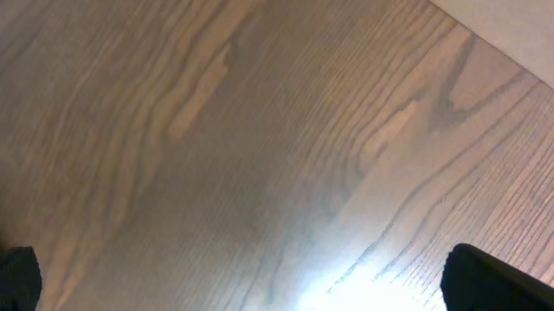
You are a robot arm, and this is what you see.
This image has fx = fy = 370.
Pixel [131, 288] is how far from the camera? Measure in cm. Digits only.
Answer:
39
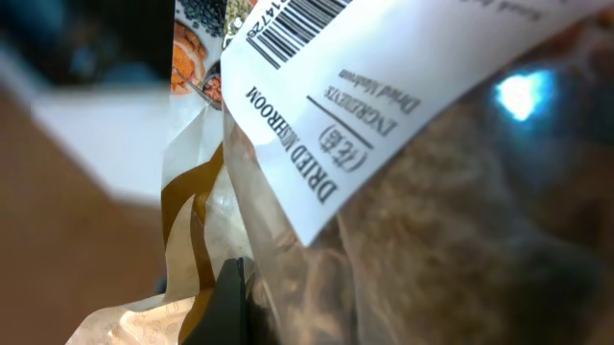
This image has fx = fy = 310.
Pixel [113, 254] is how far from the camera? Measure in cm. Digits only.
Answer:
85
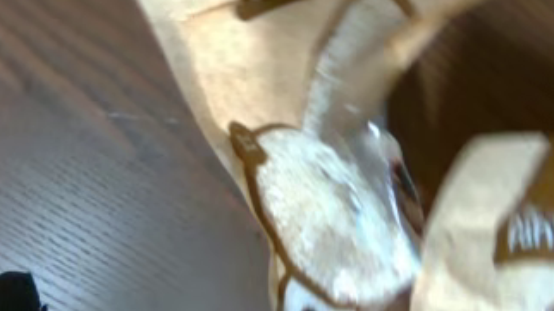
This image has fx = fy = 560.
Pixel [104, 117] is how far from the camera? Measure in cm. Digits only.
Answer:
27
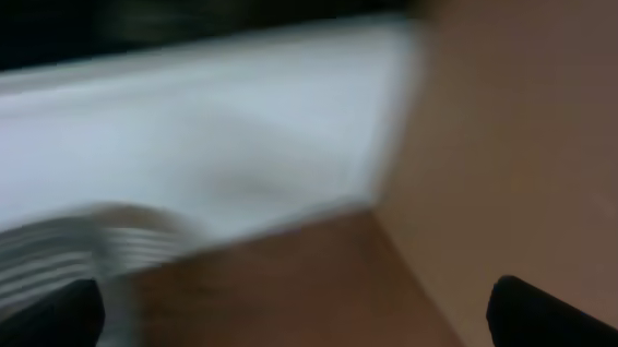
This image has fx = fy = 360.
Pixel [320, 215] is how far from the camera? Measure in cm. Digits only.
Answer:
76
